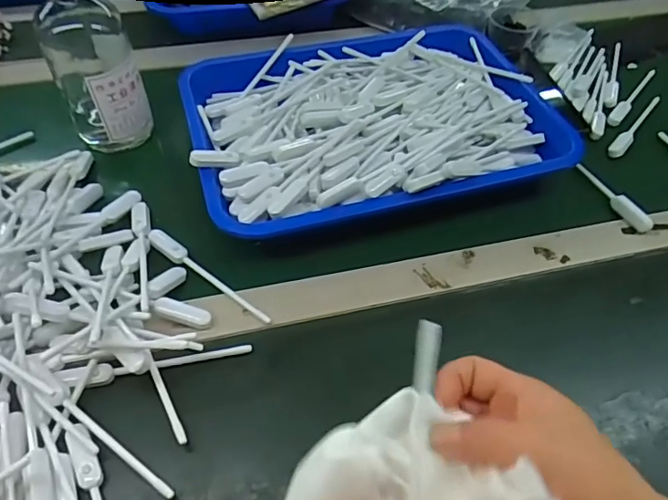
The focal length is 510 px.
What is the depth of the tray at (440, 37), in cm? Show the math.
Edges: (204, 203), (574, 128)
Physical span ≈ 39.2 cm
Span in the image = √((574 − 204)² + (203 − 128)²) = 378 px
Depth = focal length × physical span ÷ span in the image = 510 × 39.2 ÷ 378 = 52.9 cm
